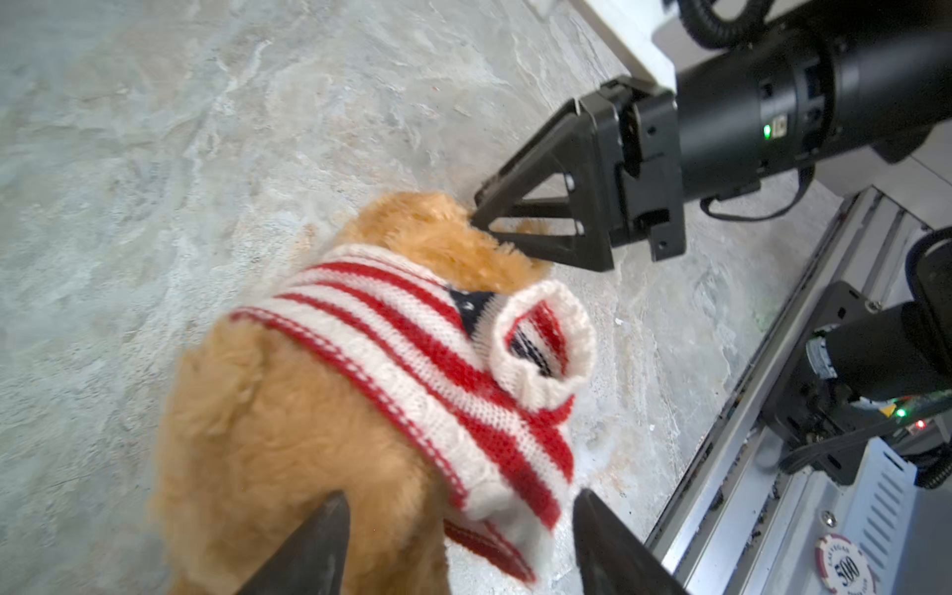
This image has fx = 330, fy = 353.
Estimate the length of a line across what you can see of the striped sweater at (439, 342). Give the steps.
True size ≈ 12.9 cm
Edges: (344, 245), (571, 478)
Size in the image = √((571 − 344)² + (478 − 245)²) = 325 px
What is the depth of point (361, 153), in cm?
31.4
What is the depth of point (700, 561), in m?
0.220
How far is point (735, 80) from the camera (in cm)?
13.5
